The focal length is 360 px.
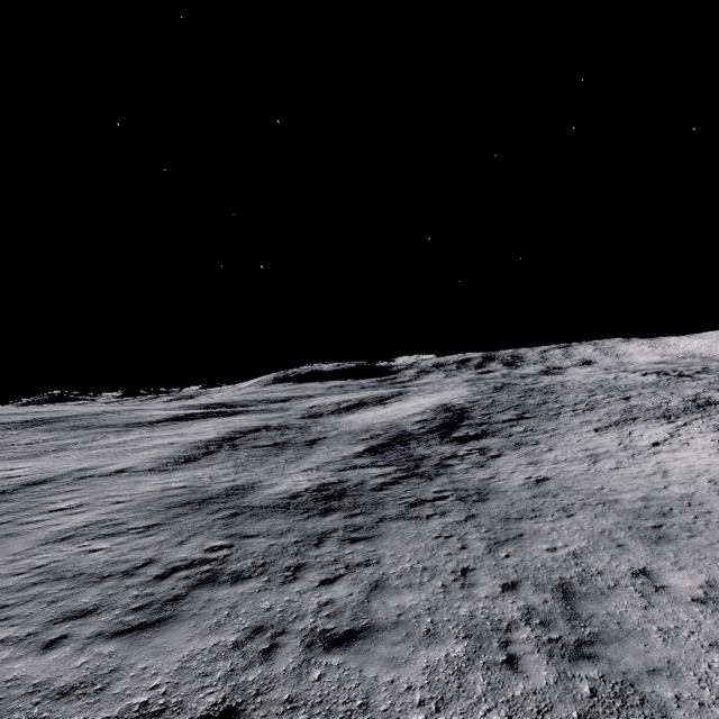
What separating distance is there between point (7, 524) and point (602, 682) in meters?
18.1

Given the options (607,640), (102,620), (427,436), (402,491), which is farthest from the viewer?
(427,436)

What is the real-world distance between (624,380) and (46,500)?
2063 inches

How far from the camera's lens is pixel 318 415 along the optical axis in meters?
46.6

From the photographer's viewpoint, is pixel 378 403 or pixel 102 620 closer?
pixel 102 620

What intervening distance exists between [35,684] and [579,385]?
47213 mm

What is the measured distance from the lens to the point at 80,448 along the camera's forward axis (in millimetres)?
28984

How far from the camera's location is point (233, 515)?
1291 centimetres

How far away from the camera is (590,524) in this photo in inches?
439

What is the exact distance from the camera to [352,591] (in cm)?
806

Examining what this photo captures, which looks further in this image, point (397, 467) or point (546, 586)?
point (397, 467)

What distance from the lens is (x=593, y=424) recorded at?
2527cm

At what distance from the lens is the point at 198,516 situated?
510 inches

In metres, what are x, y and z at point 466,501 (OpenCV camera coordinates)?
(4.10, 5.43, 13.73)

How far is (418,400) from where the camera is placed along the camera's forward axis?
45.7m

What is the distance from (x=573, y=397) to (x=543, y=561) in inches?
1183

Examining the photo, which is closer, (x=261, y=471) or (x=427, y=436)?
(x=261, y=471)

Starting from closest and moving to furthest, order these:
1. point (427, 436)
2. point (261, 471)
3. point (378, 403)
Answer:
point (261, 471) < point (427, 436) < point (378, 403)

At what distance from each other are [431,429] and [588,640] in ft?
70.6

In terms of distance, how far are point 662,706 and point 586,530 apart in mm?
6122

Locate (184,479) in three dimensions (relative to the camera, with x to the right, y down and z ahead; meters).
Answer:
(-8.82, 6.04, 18.16)

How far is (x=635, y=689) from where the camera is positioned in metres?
5.39

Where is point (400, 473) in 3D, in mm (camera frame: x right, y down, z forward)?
(2087, 5804, 18297)
